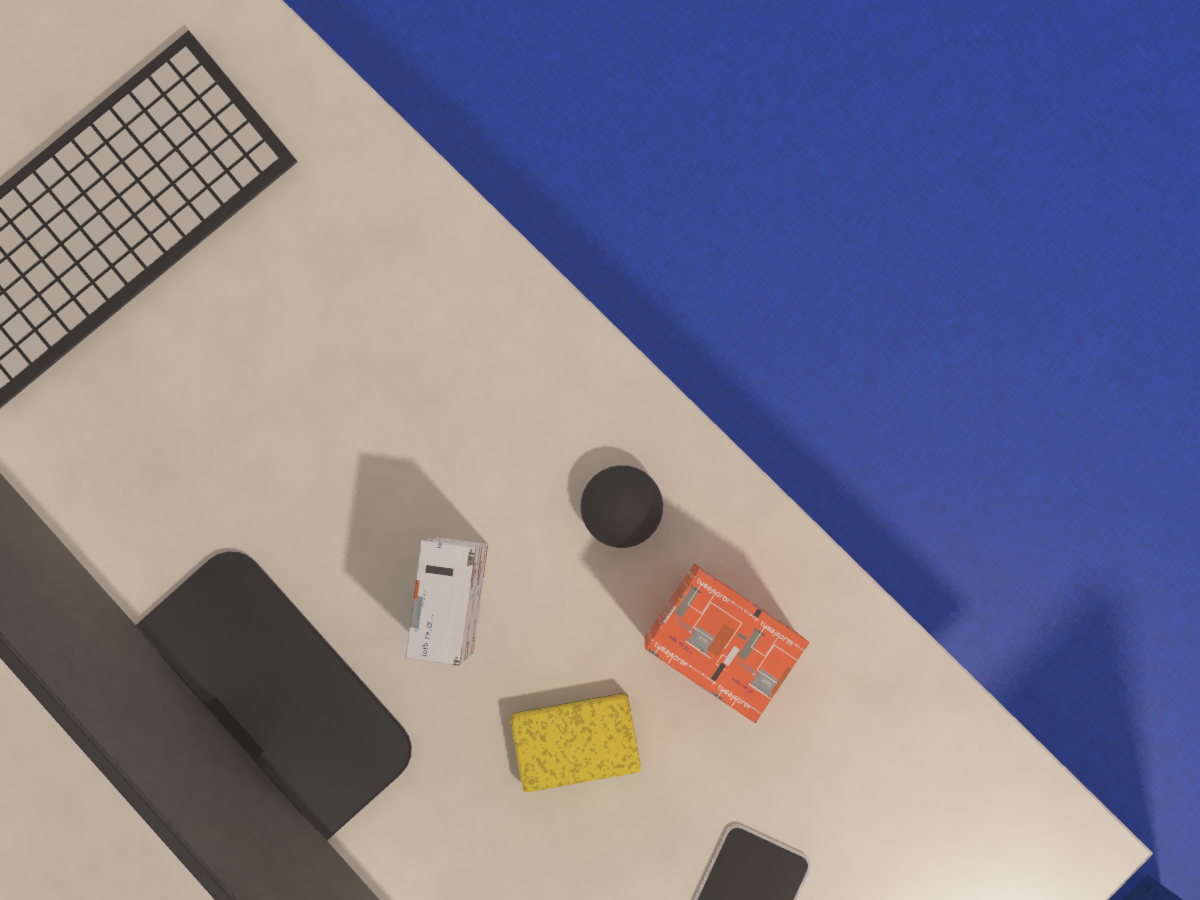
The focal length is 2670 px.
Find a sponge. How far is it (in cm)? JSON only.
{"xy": [575, 742], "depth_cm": 200.6}
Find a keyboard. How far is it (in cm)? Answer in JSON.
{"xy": [123, 203], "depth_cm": 204.2}
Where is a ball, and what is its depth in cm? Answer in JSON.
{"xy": [621, 506], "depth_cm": 198.3}
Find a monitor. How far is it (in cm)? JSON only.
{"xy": [190, 742], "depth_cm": 177.6}
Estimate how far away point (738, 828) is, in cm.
203.1
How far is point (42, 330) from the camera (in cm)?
203.7
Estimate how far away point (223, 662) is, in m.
2.037
